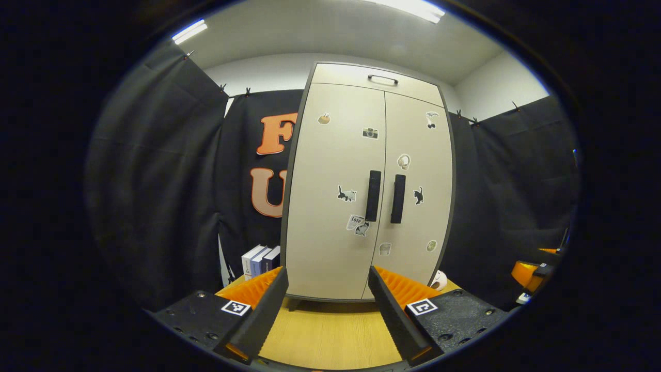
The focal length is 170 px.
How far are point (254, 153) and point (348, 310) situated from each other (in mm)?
1073

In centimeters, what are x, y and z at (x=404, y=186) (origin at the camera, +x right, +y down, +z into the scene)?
(19.6, -0.5, 40.3)

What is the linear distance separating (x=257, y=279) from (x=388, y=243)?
16.14 inches

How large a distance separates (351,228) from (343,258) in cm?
10.6

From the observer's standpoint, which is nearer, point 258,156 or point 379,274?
point 379,274

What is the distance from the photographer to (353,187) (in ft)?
1.45

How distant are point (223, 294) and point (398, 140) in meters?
0.53

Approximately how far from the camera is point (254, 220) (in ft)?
3.09

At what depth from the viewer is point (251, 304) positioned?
7.3 cm

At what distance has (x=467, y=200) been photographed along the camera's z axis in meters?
0.97

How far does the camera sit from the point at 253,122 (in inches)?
37.31

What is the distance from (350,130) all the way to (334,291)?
1.875 ft

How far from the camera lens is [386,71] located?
0.47m

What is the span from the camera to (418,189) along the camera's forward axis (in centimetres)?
43.6

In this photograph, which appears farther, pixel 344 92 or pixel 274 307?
pixel 344 92

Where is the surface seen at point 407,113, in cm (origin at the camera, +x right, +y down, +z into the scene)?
(25.6, -28.1, 45.2)

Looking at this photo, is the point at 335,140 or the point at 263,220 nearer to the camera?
the point at 335,140

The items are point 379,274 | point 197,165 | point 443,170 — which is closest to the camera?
point 379,274

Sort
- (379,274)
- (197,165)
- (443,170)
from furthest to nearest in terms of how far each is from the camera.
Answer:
(197,165), (443,170), (379,274)

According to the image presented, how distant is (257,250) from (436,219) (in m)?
0.64

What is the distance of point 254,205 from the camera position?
0.93 meters

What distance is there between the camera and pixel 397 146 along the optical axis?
17.52 inches

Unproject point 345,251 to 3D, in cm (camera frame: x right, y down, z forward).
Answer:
(4.5, 20.5, 44.1)
